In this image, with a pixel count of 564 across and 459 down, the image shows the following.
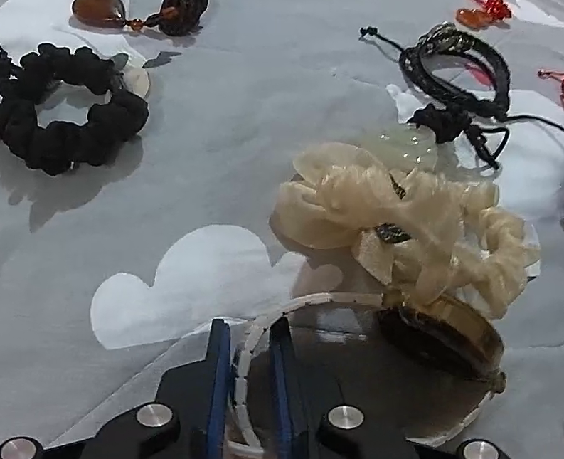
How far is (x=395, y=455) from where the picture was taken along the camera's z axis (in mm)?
68

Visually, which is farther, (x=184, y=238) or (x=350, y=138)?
(x=350, y=138)

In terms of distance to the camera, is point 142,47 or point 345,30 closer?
point 142,47

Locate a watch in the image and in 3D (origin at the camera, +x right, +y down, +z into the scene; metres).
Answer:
(320, 302), at (0.012, 0.023, 0.137)

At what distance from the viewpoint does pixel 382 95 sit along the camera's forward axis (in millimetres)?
194

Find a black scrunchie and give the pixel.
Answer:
[71, 120]

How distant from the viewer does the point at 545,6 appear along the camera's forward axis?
1.021ft

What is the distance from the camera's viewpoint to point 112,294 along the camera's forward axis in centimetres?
12.9

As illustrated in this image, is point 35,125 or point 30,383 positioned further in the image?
point 35,125

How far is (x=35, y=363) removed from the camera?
11.3cm

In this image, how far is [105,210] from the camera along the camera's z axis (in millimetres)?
142

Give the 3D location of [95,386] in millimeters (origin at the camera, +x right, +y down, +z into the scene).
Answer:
(-54, 46, 114)

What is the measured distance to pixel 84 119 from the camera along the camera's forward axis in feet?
0.520

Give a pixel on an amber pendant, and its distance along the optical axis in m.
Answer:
(99,8), 0.185 m

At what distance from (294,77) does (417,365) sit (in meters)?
0.131

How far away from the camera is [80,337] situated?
12.0cm

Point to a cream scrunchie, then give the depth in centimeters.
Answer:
(398, 220), 11.2 centimeters

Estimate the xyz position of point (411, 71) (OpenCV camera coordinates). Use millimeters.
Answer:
(65, -77, 201)

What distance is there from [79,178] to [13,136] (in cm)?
3.0

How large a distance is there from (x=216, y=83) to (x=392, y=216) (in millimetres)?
105
